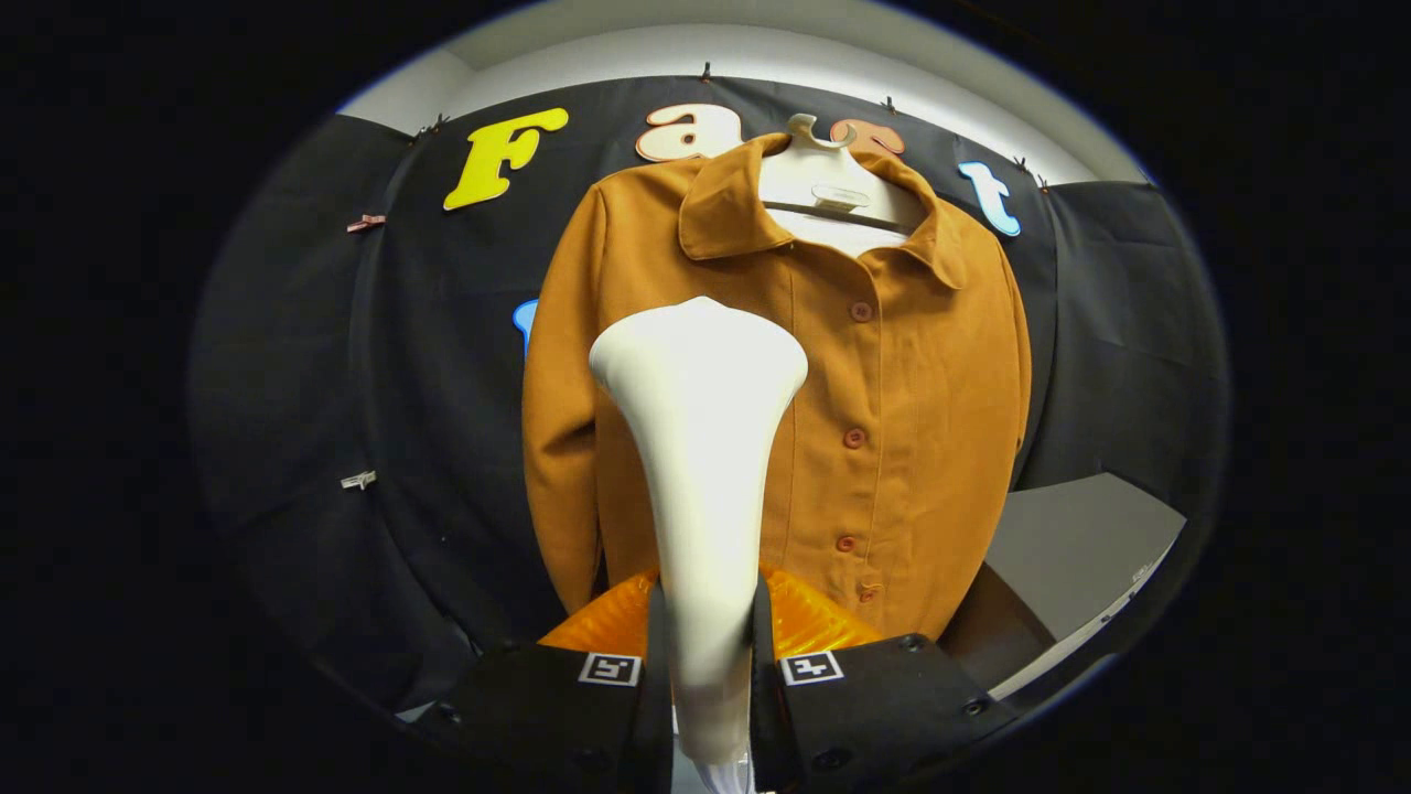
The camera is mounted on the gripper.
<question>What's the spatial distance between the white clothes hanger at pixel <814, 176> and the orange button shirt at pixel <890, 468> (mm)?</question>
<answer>About 279 mm apart.</answer>
